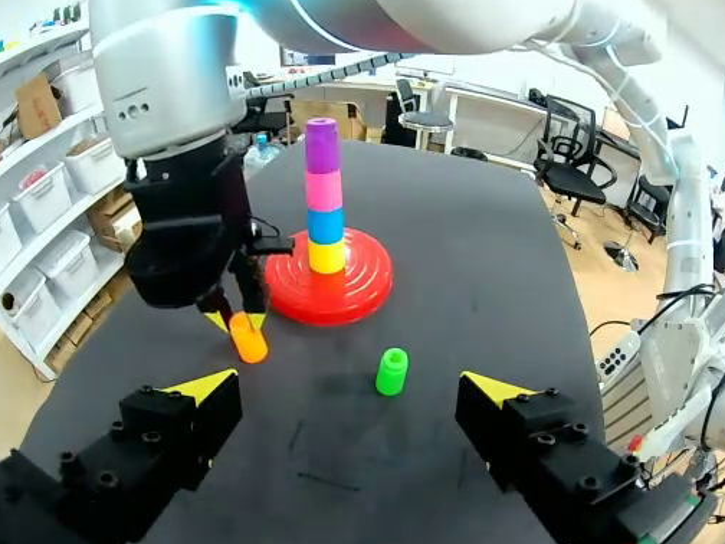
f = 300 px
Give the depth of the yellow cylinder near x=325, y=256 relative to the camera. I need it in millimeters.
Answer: ~378 millimeters
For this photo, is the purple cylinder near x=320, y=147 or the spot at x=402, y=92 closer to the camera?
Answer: The purple cylinder near x=320, y=147
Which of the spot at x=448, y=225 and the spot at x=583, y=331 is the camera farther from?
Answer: The spot at x=448, y=225
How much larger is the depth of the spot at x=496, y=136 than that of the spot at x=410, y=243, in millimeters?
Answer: ~1975 millimeters
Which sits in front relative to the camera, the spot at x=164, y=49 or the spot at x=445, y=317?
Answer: The spot at x=164, y=49
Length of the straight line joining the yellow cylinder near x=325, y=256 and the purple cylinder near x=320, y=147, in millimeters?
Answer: ~147 millimeters
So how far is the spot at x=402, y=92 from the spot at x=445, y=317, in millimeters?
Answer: ~2128 millimeters
